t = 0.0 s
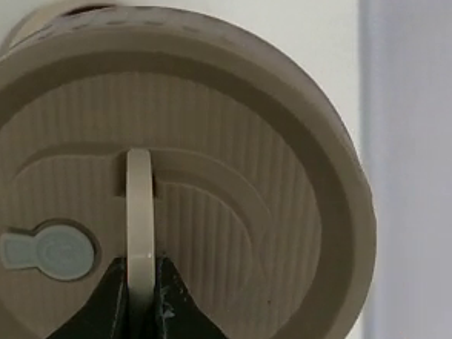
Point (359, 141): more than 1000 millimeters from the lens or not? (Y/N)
N
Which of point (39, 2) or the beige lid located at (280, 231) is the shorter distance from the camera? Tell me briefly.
The beige lid located at (280, 231), I think.
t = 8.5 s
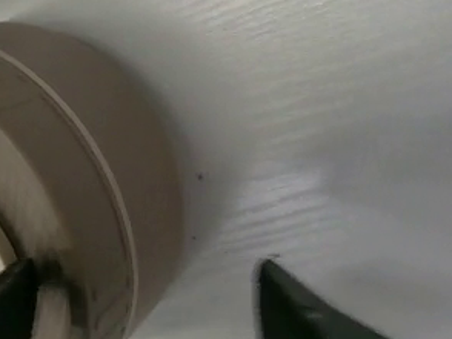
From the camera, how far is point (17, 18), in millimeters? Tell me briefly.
I'd estimate 189 millimeters.
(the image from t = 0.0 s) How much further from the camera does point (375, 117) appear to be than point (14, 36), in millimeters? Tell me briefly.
The gap is 183 millimeters.
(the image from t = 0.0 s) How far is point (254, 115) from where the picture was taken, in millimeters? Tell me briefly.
Roughly 138 millimeters from the viewpoint.
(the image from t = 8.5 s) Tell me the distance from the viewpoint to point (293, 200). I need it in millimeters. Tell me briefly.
Somewhere near 175 millimeters.
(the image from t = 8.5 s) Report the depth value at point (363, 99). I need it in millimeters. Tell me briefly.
About 159 millimeters.
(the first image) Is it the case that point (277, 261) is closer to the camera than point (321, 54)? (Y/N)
Y
